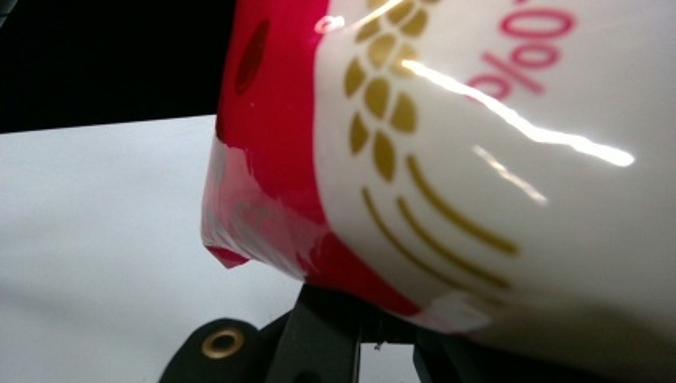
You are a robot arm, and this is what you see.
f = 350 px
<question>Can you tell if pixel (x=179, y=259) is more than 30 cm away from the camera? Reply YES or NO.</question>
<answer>NO</answer>
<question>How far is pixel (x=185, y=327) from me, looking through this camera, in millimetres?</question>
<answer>174 mm</answer>
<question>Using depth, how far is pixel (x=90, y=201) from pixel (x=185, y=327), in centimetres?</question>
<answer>15.0 cm</answer>
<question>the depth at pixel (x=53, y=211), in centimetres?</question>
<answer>24.3 cm</answer>
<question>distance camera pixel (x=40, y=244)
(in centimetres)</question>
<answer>21.4 cm</answer>
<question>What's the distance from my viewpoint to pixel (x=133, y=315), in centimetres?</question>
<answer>17.7 cm</answer>
